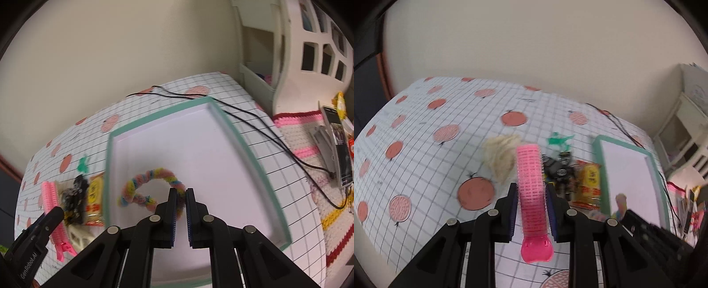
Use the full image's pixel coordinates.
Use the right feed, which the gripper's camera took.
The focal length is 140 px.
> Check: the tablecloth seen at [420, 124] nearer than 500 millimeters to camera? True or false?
true
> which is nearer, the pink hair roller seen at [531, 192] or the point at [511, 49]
pink hair roller seen at [531, 192]
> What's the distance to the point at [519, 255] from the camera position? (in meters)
0.162
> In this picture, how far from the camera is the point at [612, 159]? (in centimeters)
32.1
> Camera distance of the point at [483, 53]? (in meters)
0.431
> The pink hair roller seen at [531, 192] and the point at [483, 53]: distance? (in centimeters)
57.9
